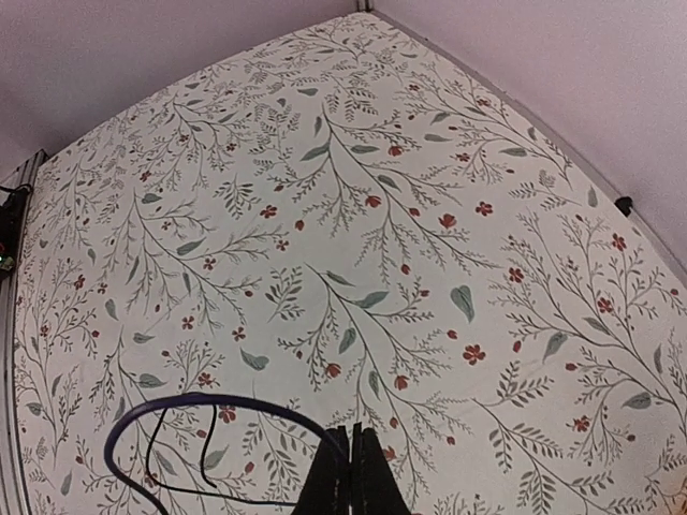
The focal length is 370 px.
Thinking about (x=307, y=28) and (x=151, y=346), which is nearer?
(x=151, y=346)

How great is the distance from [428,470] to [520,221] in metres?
0.233

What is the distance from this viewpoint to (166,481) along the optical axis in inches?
9.37

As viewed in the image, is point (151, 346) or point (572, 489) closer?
point (572, 489)

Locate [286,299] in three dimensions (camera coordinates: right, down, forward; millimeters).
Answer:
(-51, 38, 311)

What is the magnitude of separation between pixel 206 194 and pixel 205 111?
0.178 metres

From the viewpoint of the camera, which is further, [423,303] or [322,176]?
[322,176]

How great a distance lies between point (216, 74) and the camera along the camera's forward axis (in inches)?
21.27

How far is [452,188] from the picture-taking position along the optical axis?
34.9 cm

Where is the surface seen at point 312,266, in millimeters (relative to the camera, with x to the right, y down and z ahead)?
(-28, 10, 325)

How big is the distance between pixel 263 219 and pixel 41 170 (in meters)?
0.523

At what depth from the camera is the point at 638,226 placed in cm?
30.6

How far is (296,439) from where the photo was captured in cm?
24.9

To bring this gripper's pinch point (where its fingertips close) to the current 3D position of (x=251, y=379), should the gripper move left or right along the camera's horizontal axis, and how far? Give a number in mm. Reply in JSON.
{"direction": "left", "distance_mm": 77}

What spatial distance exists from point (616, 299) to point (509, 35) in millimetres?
343

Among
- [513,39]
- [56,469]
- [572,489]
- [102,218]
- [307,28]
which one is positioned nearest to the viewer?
[572,489]

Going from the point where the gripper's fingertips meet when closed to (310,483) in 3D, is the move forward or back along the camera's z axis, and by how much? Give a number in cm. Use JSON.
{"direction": "back", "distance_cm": 2.7}

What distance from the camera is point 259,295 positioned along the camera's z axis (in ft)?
1.037

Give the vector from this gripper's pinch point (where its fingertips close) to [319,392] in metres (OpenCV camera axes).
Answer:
(-0.021, 0.052, 0.174)

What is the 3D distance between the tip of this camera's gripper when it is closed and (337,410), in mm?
176

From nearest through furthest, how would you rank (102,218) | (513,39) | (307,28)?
(513,39), (102,218), (307,28)

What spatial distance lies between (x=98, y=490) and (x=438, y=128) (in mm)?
518

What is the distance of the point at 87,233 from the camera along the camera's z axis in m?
0.395

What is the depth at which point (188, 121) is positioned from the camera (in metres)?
0.477

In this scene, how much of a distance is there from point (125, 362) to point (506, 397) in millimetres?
336

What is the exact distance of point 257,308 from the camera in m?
0.310

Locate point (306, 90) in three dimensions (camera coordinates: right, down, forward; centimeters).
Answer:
(-5.3, -22.8, 47.0)
